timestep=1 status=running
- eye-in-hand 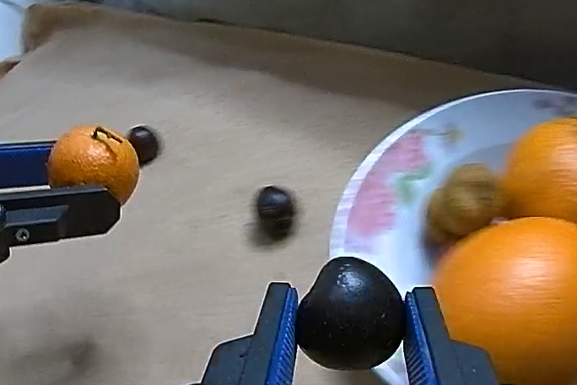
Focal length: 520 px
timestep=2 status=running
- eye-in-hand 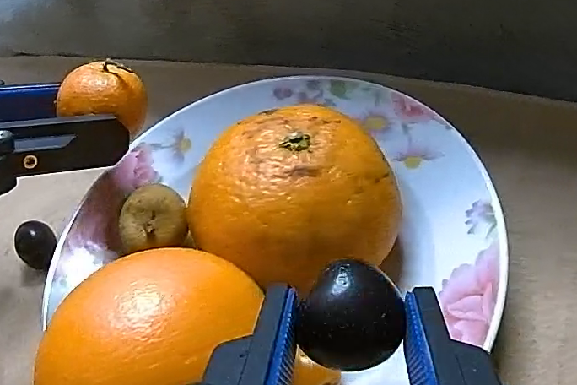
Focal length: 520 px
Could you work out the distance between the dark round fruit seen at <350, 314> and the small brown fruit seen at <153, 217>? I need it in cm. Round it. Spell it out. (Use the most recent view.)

nine centimetres

